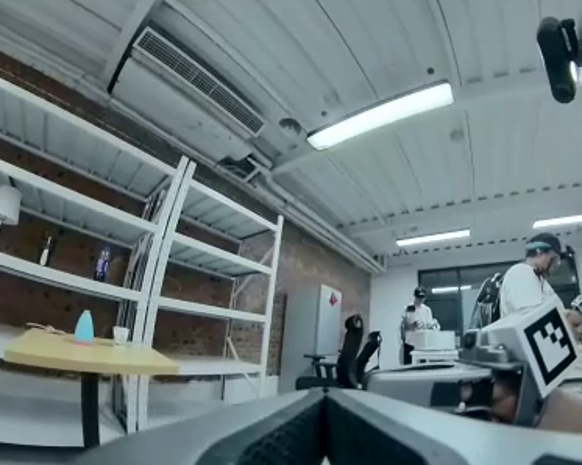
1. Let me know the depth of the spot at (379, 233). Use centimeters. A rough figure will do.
Roughly 416 cm.
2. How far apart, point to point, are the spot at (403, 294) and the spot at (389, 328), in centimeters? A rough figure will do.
Roughly 83 cm.
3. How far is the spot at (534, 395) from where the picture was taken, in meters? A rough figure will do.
Roughly 0.09 m.
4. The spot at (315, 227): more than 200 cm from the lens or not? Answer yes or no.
Yes.
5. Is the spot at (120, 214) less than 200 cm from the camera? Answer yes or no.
Yes.
